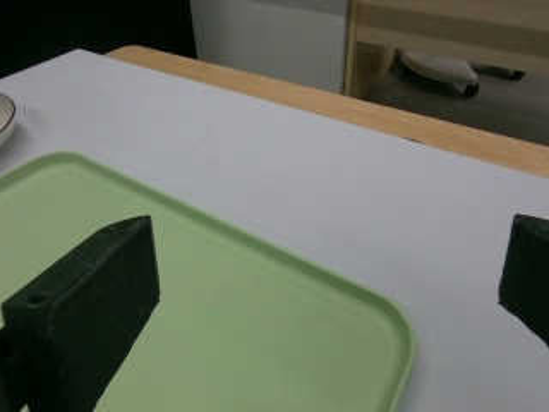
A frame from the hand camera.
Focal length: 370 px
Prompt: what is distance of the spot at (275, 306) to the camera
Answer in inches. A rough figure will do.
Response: roughly 10 in

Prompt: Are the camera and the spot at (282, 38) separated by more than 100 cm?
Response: yes

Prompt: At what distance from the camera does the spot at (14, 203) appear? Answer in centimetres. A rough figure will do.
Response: roughly 33 cm

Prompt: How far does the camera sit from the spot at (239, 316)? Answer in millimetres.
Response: roughly 241 mm

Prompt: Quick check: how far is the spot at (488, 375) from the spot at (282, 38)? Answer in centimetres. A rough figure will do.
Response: roughly 149 cm

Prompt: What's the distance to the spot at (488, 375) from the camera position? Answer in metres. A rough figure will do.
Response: roughly 0.21 m

